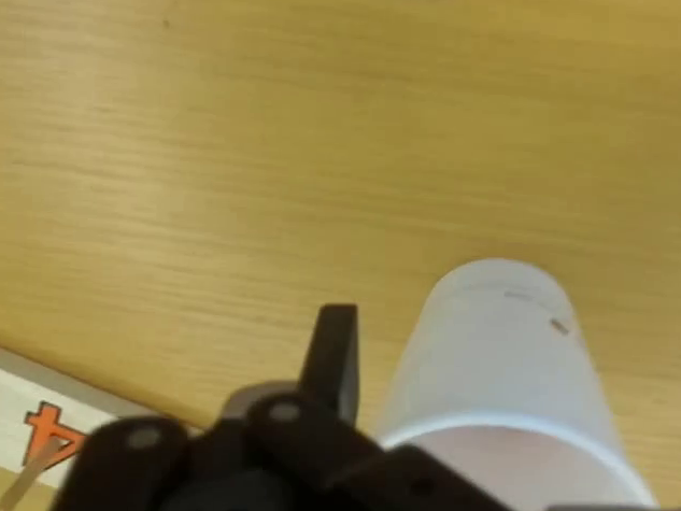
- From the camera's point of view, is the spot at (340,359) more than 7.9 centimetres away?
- yes
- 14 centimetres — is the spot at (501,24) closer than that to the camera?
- no
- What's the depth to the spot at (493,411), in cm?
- around 18 centimetres
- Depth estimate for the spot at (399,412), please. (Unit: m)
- around 0.20 metres
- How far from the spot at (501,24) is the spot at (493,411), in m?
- around 0.13 metres
